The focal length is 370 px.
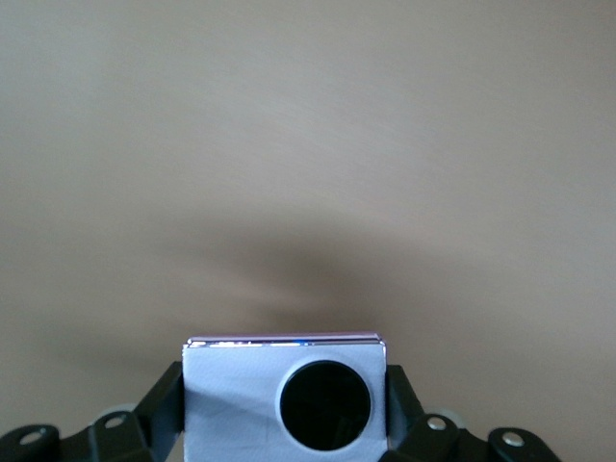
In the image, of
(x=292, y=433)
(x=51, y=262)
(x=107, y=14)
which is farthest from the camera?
(x=51, y=262)

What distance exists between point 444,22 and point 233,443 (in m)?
0.249

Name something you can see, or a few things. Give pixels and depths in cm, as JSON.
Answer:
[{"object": "lilac-white phone", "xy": [241, 400], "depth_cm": 13.0}]

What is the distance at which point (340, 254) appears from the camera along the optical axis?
0.247m

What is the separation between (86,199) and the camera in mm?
245

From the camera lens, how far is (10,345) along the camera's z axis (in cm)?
26.0

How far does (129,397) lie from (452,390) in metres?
0.229

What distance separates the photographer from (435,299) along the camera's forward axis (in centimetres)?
24.9

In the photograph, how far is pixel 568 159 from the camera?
23.5 centimetres

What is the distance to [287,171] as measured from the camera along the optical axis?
24.0 cm

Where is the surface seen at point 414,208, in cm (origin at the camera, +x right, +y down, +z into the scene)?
(6.7, -1.7, 24.1)

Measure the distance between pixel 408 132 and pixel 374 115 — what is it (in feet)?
0.078

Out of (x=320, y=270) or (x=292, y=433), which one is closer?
(x=292, y=433)

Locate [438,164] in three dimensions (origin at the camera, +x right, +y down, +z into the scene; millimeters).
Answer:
(81, -45, 237)

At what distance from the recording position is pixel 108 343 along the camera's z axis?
259 mm

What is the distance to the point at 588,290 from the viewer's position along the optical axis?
246mm

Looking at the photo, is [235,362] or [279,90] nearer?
[235,362]

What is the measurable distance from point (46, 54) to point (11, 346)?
7.86 inches
